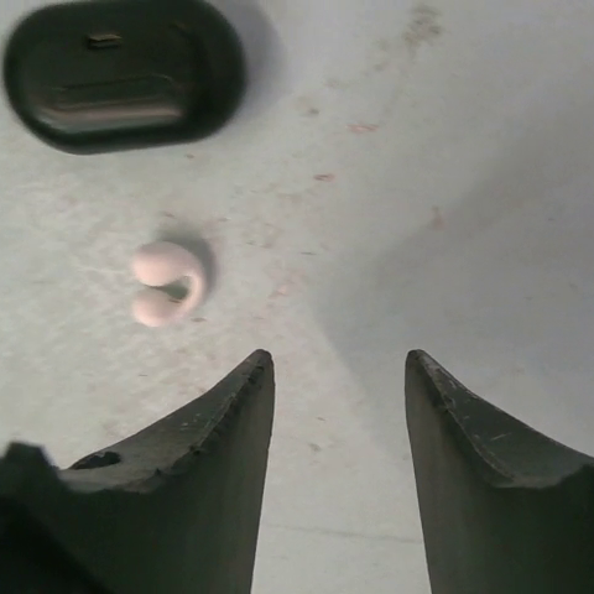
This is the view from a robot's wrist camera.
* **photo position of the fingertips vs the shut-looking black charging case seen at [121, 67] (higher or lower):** lower
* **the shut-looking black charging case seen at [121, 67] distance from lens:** 13.8 cm
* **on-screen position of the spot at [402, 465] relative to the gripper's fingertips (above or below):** below
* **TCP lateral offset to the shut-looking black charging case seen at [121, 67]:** left 5.6 cm
